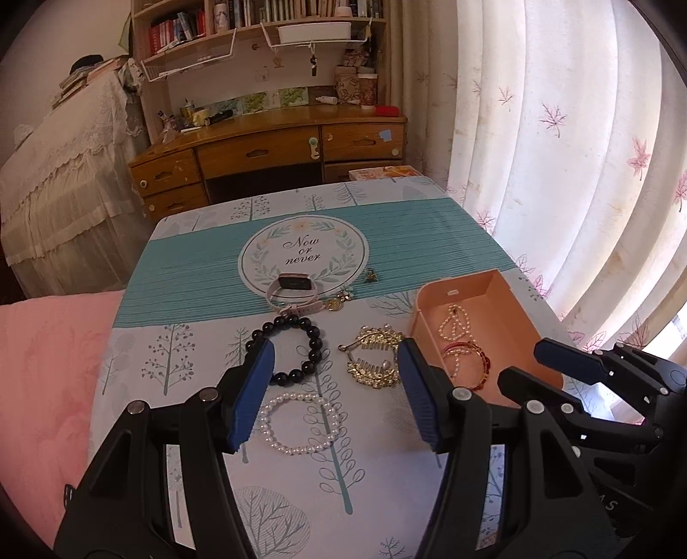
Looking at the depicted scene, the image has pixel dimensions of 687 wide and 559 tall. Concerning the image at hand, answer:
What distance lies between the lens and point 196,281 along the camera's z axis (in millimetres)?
369

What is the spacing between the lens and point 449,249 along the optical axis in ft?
1.310

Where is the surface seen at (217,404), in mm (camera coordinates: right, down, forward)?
(-38, 43, 71)

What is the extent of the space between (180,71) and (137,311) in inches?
45.95

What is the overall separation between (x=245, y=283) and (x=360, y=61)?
1.311 meters

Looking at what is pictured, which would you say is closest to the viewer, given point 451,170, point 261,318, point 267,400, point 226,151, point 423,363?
point 423,363

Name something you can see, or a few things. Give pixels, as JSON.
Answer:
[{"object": "pearl bracelet", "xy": [299, 424]}]

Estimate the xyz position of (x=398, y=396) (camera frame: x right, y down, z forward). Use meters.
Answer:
(0.062, 0.126, 0.238)

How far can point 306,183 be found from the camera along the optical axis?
103.7 centimetres

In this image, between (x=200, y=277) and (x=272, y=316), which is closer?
(x=272, y=316)

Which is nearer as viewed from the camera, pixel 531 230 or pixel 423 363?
pixel 423 363

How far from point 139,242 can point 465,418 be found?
4.515 feet

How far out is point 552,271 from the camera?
16.36 inches

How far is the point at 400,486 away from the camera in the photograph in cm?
17.0

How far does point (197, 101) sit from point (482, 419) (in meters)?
1.650

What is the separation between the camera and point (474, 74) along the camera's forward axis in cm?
48.6

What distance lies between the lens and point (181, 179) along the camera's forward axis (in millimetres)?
910

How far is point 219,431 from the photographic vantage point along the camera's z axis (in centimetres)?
6.3
